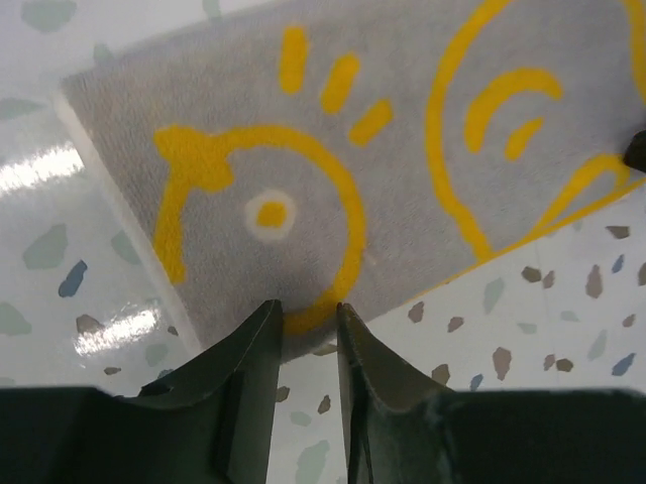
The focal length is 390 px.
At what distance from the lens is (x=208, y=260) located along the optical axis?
152 millimetres

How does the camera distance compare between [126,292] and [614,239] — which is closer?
[126,292]

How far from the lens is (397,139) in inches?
6.32

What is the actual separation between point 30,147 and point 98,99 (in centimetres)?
3.4

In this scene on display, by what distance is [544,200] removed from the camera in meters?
0.186

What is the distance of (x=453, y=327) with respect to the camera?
206 mm

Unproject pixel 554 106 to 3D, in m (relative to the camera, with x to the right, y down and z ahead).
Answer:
(0.101, -0.063, 0.175)

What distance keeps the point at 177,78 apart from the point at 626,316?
0.277 meters

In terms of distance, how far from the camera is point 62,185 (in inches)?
5.74

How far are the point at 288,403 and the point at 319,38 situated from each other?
0.161 metres

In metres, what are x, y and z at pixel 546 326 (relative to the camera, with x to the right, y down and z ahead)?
(0.124, 0.046, 0.223)

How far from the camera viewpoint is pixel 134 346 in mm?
165

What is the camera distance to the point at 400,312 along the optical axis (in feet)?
0.642

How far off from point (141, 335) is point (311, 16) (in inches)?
5.68

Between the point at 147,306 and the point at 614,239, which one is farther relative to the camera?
the point at 614,239

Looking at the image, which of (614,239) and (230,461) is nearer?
(230,461)

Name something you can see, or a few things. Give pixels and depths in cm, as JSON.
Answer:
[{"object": "towel", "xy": [404, 151], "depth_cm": 16.2}]

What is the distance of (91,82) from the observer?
131 millimetres
